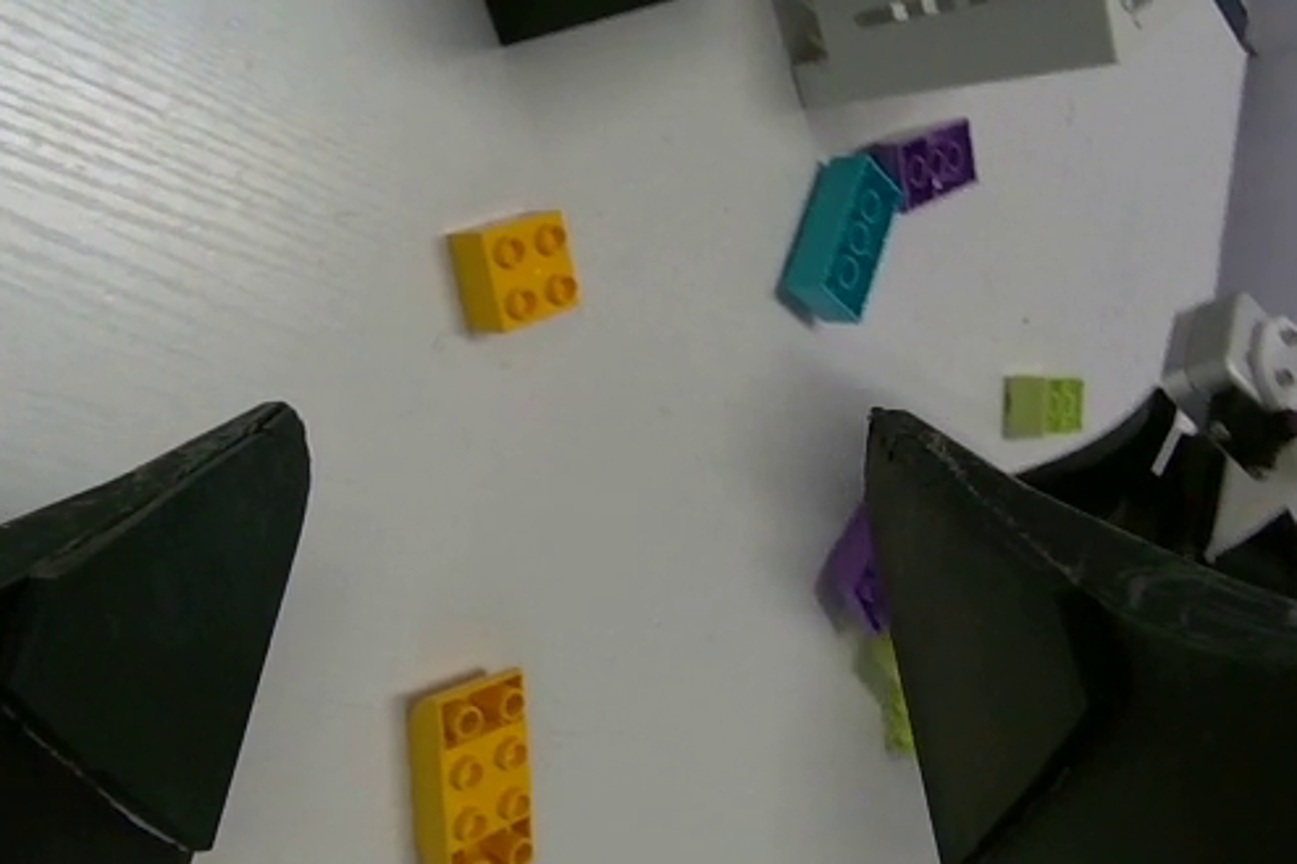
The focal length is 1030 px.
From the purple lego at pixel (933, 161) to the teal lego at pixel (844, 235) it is 0.079 metres.
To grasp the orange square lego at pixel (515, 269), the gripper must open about 0.037 metres.
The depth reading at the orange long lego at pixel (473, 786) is 0.304 metres.
